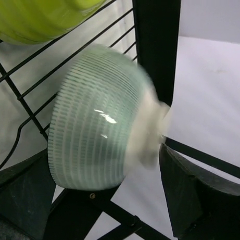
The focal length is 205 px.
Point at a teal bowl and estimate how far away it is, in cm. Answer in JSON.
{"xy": [96, 138], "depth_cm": 11.1}
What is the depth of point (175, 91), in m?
0.33
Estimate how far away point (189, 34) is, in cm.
34.7
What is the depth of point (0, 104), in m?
0.14
